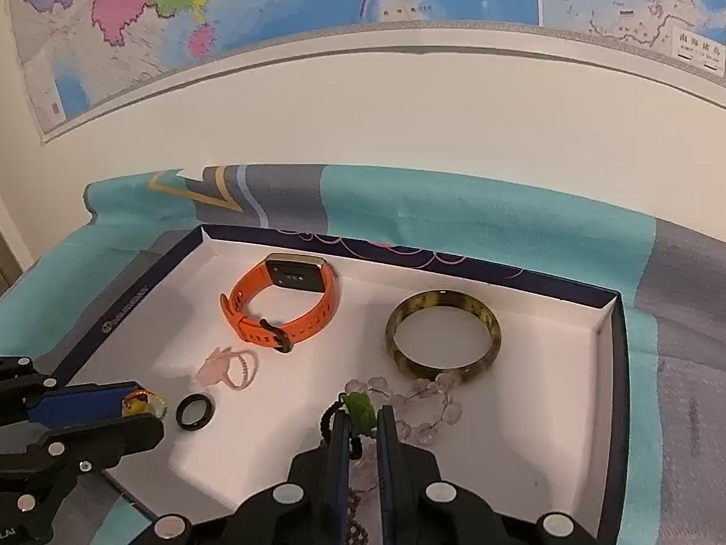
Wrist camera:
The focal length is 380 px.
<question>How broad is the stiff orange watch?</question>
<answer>6.8 centimeters</answer>
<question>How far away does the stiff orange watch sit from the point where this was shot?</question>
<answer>23.4 centimeters</answer>
